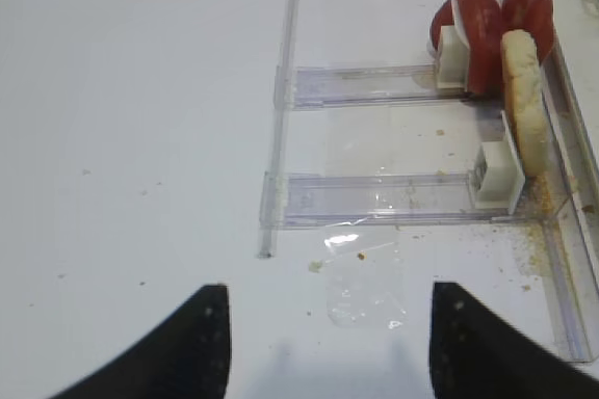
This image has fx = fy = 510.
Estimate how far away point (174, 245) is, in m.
0.320
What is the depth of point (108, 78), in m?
0.414
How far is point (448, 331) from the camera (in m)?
0.104
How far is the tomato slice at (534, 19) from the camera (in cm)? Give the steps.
Physical span ≈ 3.2 cm
Endpoints: (504, 21), (552, 18)
Span in the image = √((552 - 504)² + (21 - 18)²) = 48 px
Depth = focal length × physical span / span in the image = 510 × 3.2 / 48 = 34.0 cm
